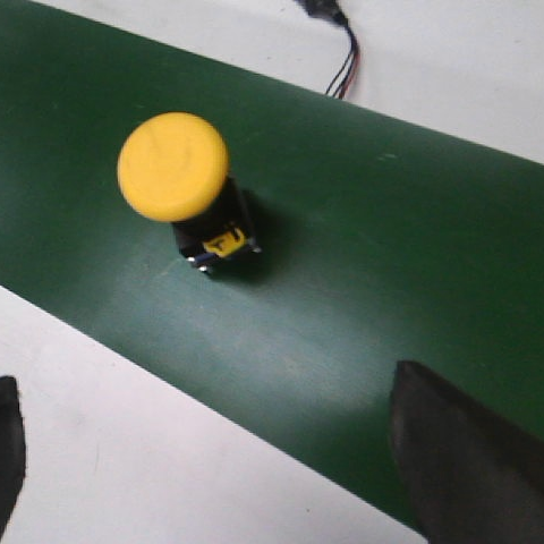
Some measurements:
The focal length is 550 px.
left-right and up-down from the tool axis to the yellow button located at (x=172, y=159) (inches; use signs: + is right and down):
[-0.4, -1.6]
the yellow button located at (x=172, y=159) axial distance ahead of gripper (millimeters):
70
